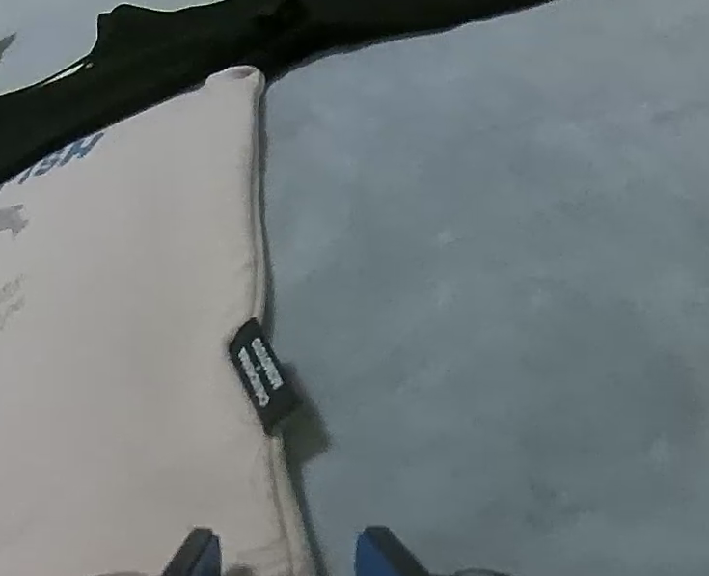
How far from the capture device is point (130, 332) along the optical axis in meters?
0.247

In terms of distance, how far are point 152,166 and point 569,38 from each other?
0.200 m

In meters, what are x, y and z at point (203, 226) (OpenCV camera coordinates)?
(-0.058, -0.025, 0.275)

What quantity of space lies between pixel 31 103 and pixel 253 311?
34.1 centimetres

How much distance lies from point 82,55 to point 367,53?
0.325m

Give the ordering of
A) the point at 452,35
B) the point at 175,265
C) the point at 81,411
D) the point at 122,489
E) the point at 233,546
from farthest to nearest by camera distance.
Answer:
the point at 452,35 > the point at 175,265 > the point at 81,411 > the point at 122,489 > the point at 233,546

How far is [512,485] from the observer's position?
16.2 centimetres

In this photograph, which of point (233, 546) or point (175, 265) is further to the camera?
point (175, 265)

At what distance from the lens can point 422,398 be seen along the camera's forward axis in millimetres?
190

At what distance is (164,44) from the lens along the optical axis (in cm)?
44.9

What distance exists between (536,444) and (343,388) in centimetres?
5.8

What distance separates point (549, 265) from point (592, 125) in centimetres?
7.3

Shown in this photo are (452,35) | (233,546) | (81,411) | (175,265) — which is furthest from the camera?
(452,35)

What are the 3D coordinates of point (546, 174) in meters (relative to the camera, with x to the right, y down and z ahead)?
(0.065, -0.040, 0.238)

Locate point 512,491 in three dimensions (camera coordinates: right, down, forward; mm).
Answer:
(38, 47, 161)

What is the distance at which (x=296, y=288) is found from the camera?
239 mm

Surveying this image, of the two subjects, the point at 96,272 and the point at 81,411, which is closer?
the point at 81,411

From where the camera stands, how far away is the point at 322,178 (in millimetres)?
279

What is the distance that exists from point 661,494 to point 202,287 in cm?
16.6

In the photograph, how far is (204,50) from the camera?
39.9cm

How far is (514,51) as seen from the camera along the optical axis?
305 mm

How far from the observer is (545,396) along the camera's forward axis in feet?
0.581

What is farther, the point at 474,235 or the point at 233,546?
the point at 474,235
